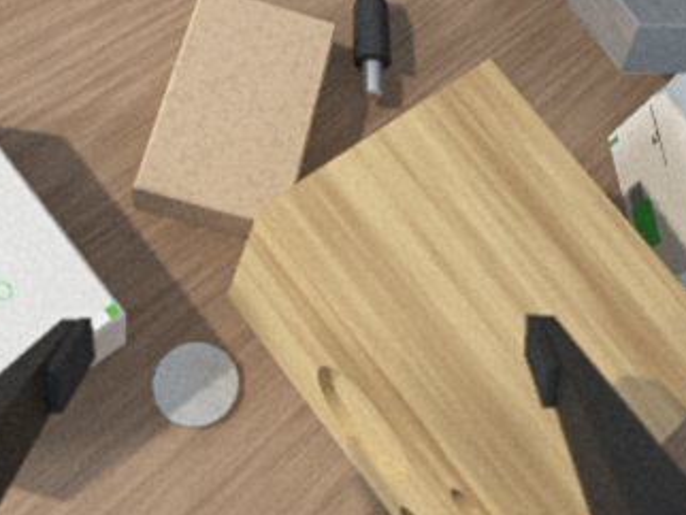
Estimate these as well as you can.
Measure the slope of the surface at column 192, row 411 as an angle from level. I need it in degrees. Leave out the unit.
0
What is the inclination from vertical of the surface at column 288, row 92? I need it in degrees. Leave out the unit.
90
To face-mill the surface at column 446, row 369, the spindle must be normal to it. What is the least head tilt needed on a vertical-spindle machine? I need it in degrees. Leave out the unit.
0
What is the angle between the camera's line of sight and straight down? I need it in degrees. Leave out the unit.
22
